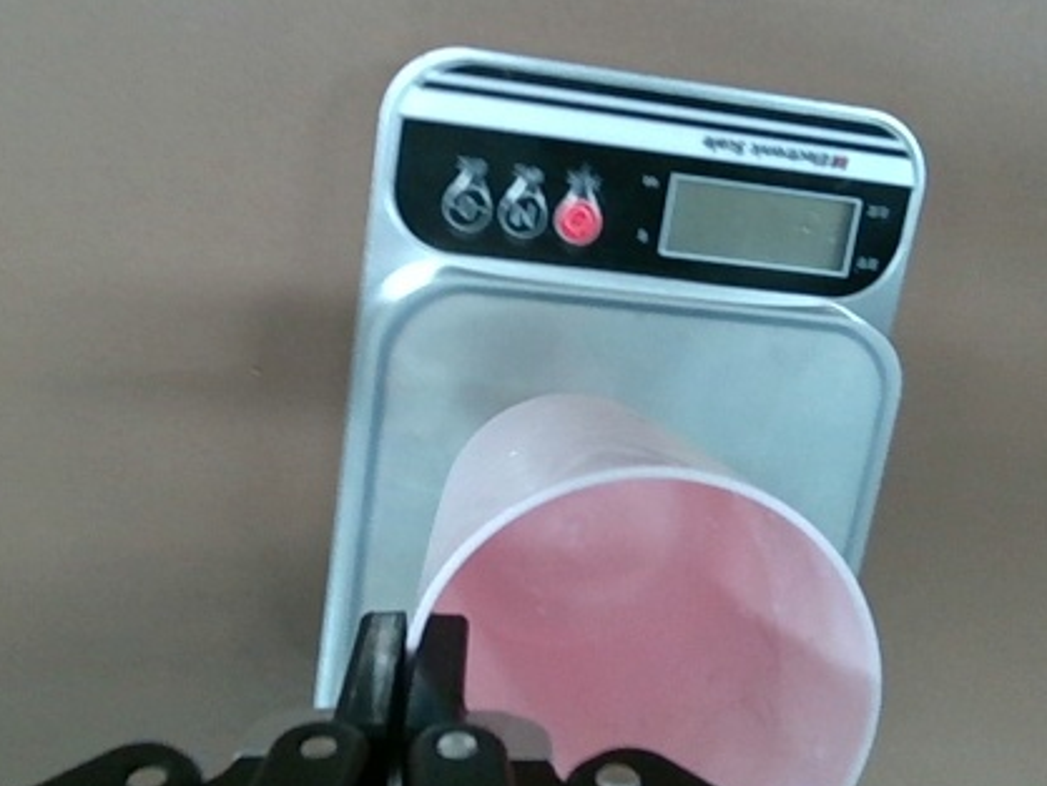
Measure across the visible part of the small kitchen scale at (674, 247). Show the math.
True size ≈ 14.4 cm
Edges: (353, 372), (890, 431)
Size in the image = √((890 − 353)² + (431 − 372)²) = 540 px
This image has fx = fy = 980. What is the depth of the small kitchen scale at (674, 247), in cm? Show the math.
Depth = focal length × true size / size in the image = 980 × 14.4 / 540 = 26.1 cm
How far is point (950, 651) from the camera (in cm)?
32.1
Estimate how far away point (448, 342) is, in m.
0.242
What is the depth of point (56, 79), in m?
0.242
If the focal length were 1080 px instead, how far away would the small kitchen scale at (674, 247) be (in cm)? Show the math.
Depth = focal length × true size / size in the image = 1080 × 14.4 / 540 = 28.8 cm
